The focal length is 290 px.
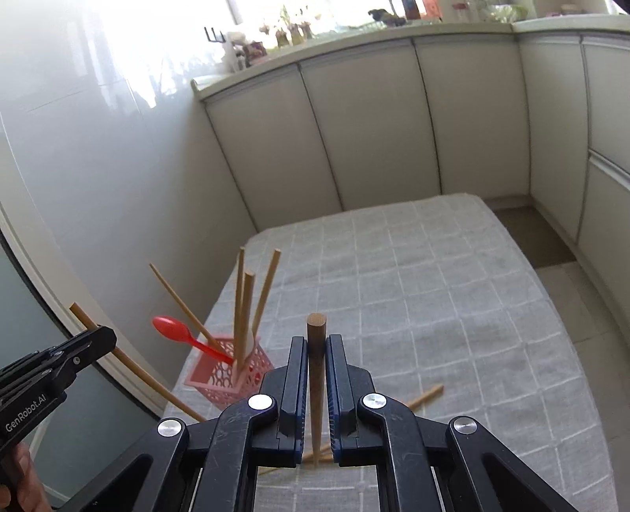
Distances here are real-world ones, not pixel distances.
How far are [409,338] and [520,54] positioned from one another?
1.037m

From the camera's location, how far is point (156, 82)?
2.269ft

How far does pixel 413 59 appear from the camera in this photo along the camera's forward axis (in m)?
0.744

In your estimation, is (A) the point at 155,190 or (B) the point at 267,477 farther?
(A) the point at 155,190

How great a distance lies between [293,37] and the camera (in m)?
1.162

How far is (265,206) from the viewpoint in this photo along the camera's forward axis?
1173 millimetres

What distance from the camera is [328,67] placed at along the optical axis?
81.0 centimetres

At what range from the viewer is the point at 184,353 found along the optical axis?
2.418 ft

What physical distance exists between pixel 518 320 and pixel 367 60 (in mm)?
872

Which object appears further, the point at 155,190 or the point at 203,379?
the point at 155,190

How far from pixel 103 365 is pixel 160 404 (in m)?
0.157

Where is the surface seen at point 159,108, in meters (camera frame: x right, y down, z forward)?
(-0.486, -0.485, 0.716)

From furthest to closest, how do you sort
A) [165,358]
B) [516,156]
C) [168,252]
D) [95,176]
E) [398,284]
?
[516,156]
[168,252]
[165,358]
[95,176]
[398,284]

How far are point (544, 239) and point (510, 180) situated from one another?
263 millimetres

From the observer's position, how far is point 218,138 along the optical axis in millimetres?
1013

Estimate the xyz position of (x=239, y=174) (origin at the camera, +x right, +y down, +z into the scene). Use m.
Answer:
(-0.308, -0.363, 1.098)

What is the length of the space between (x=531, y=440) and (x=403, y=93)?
0.978 meters

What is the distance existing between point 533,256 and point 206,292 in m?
1.092

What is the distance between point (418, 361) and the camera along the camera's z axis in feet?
1.115

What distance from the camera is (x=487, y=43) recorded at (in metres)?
0.642

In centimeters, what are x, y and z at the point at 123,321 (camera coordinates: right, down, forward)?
(-44.7, 12.8, 56.2)

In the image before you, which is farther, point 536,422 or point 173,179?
point 173,179

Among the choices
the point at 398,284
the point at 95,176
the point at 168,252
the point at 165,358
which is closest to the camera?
the point at 398,284
